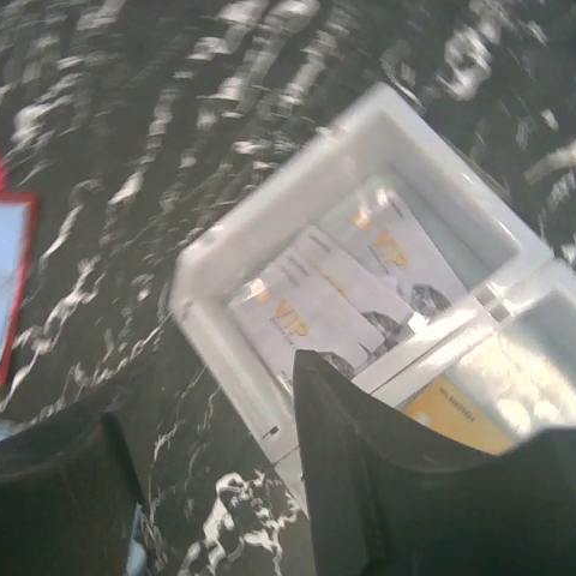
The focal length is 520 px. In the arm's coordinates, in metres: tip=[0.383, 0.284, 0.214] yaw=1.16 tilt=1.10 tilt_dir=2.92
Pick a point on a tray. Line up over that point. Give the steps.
Tray: pixel (204, 274)
Spot straight below the gripper: (338, 376)
Error right in the picture ~ -0.066 m
Error up in the picture ~ 0.061 m
Picture right, in the arm's axes = (cos(yaw), sin(yaw)) = (cos(1.16), sin(1.16)) = (0.399, 0.917)
Picture up, in the arm's axes = (-sin(yaw), cos(yaw)) = (-0.917, 0.399)
Move = error right * picture right + error up * picture up = -0.066 * (0.399, 0.917) + 0.061 * (-0.917, 0.399) = (-0.082, -0.036) m
Target = tip + move = (0.383, 0.284) + (-0.082, -0.036) = (0.301, 0.248) m
Distance to move = sqrt((-0.082)**2 + (-0.036)**2) = 0.090 m
Lined up already (within 0.02 m)? 0.090 >= 0.02, so no
